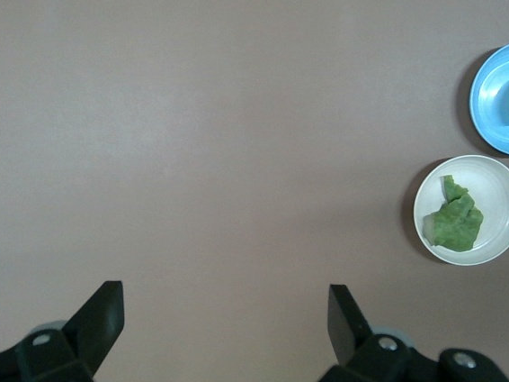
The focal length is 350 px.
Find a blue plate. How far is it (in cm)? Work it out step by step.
Pixel: (496, 105)
Endpoints: (501, 48), (501, 151)
Size in the image = 151 - 48 = 103 px
Actual size ≈ 17.6 cm
Depth = focal length * actual size / size in the image = 350 * 17.6 / 103 = 59.8 cm
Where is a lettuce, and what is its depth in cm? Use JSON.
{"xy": [454, 218], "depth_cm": 61.6}
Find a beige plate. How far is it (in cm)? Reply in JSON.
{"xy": [499, 191], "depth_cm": 62.2}
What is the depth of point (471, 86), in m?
0.594
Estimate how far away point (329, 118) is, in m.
0.621
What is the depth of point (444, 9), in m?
0.606
